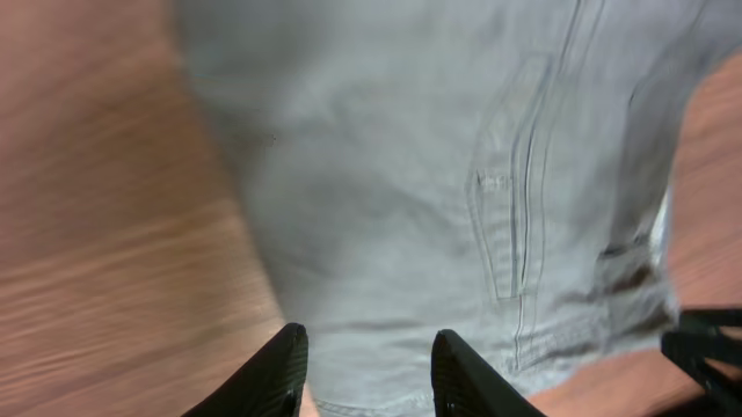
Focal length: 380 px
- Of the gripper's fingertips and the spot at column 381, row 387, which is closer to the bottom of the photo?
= the spot at column 381, row 387
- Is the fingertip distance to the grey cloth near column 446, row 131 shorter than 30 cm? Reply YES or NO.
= YES
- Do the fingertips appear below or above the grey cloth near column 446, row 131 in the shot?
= below
